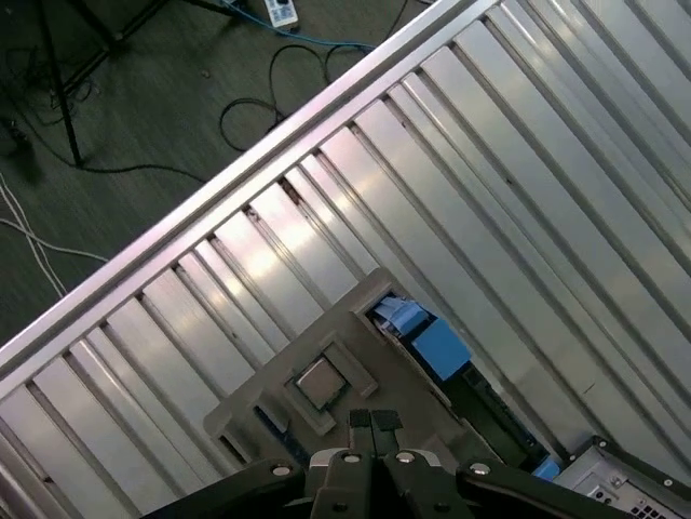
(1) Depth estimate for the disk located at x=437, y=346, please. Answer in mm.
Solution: About 220 millimeters.
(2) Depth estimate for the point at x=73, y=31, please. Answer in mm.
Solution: About 1202 millimeters.
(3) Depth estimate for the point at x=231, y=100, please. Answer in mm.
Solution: About 1230 millimeters.
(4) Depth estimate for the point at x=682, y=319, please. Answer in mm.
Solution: About 390 millimeters.
